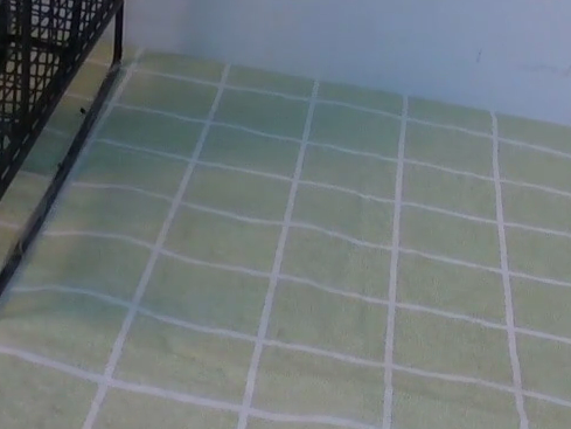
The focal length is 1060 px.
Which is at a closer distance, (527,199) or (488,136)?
(527,199)

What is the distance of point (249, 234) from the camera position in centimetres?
46.0

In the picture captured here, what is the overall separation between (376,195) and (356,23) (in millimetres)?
121

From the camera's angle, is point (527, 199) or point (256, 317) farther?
point (527, 199)

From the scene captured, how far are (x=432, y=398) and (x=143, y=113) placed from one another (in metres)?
0.226

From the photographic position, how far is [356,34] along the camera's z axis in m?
0.585

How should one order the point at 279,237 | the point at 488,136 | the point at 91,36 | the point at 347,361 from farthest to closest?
the point at 488,136, the point at 91,36, the point at 279,237, the point at 347,361

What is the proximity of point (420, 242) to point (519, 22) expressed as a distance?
0.162 metres

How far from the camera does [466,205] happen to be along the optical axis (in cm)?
51.3

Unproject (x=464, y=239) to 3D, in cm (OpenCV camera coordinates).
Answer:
(8.2, 1.1, 48.7)

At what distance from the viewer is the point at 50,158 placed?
486mm

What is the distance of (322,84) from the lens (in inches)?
23.54

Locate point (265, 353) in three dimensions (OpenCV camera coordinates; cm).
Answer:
(-0.7, 5.2, 39.4)

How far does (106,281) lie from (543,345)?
0.582 ft

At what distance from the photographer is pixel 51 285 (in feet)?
1.339

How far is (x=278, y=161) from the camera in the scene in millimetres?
518

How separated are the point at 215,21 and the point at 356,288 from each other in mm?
211

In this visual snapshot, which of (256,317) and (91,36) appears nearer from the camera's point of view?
(256,317)

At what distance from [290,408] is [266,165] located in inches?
6.70

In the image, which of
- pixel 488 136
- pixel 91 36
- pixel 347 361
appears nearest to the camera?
pixel 347 361

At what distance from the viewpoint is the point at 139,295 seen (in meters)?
0.412

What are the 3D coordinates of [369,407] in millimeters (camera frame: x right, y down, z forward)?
(30, 69, 378)

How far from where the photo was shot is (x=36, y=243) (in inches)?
16.92
